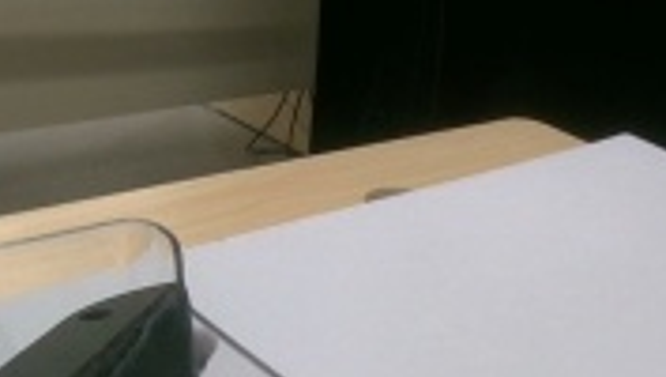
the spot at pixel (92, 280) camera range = 20 cm
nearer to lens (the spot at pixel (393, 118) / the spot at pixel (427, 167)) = the spot at pixel (427, 167)
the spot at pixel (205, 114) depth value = 224 cm
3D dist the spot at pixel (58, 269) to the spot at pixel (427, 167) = 42 cm
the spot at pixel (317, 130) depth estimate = 156 cm
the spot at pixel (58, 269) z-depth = 19 cm
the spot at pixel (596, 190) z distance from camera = 54 cm
